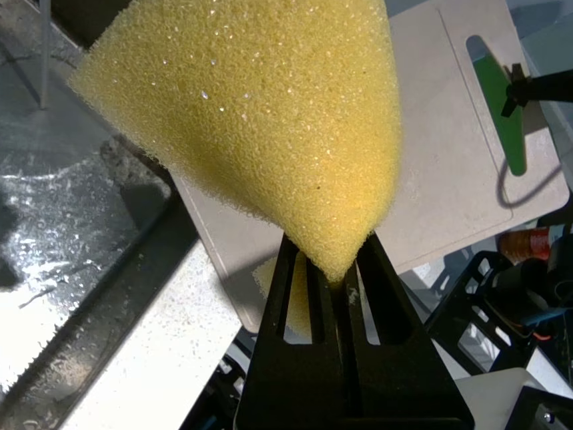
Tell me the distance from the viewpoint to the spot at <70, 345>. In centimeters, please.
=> Roughly 57.0 cm.
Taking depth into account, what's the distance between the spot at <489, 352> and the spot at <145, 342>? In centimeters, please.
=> That's roughly 49.1 cm.
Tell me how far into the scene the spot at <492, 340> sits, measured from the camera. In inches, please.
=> About 25.2 in from the camera.
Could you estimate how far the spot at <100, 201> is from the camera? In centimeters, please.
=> It's 63.1 cm away.
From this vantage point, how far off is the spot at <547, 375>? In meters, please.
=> Maybe 0.844 m.
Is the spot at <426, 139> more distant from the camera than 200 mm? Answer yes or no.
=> yes
